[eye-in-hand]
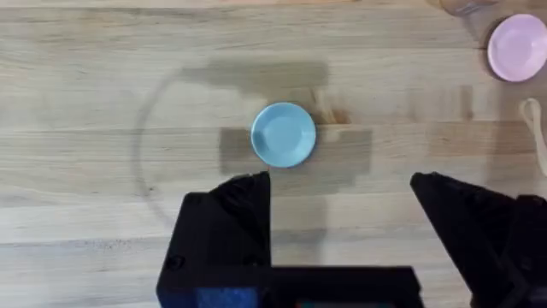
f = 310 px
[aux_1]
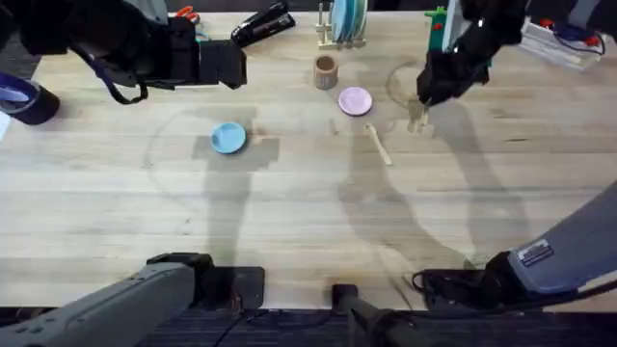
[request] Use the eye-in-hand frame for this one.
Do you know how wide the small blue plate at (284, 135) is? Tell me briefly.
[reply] Looks like 0.082 m.
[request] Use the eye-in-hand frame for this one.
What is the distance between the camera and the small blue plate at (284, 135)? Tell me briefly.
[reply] 0.387 m or so.
